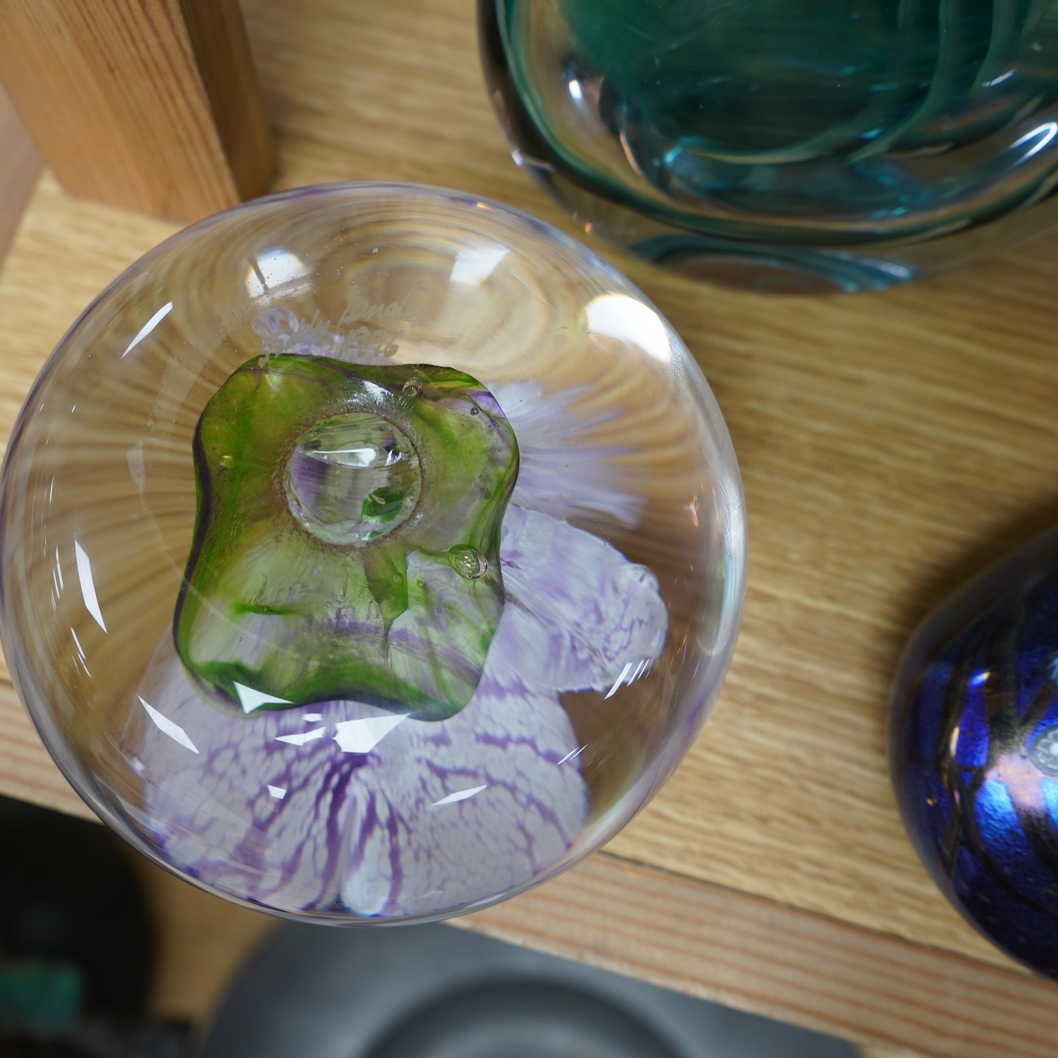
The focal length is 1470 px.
Ignore everything else; how wide is the clear glass paperweight seen at 365,556? A rough figure will do. Spell it out. Eight centimetres.
Looking at this photo, what's the depth of the clear glass paperweight seen at 365,556? A rough figure will do. Spell it out. Sixteen centimetres.
